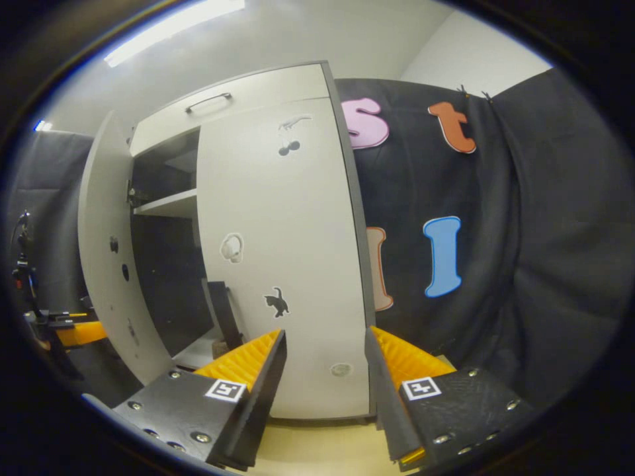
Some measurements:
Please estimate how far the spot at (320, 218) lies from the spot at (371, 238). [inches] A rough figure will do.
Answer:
14 inches
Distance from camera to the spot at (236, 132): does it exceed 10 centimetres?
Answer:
Yep
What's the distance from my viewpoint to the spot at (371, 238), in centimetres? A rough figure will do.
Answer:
64 centimetres
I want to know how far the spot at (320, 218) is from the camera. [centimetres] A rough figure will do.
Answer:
32 centimetres
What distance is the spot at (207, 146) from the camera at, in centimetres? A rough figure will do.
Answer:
33 centimetres
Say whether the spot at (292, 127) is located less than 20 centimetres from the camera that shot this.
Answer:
Nope
